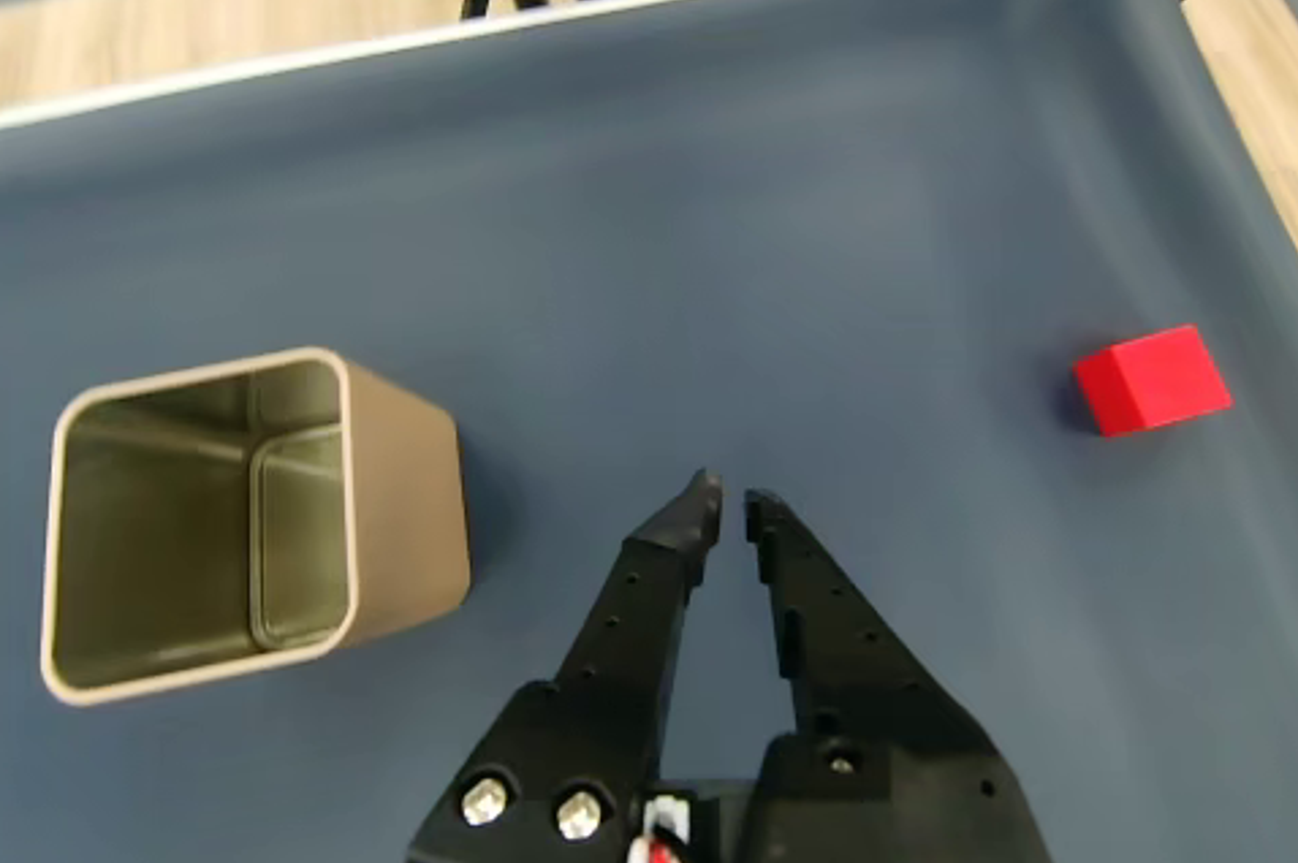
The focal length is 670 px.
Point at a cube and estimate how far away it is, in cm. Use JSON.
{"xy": [1150, 381], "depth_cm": 21.7}
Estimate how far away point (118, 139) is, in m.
0.25
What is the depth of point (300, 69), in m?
0.26
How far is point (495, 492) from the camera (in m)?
0.23
